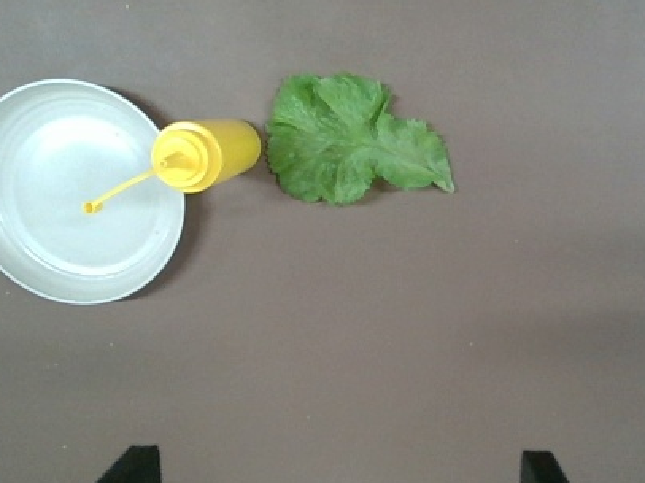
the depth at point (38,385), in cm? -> 63.0 centimeters
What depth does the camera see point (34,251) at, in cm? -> 59.1 centimeters
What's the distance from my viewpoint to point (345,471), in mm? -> 610 millimeters
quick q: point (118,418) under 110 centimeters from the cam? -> Yes
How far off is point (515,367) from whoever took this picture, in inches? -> 22.3 inches
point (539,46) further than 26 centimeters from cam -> Yes
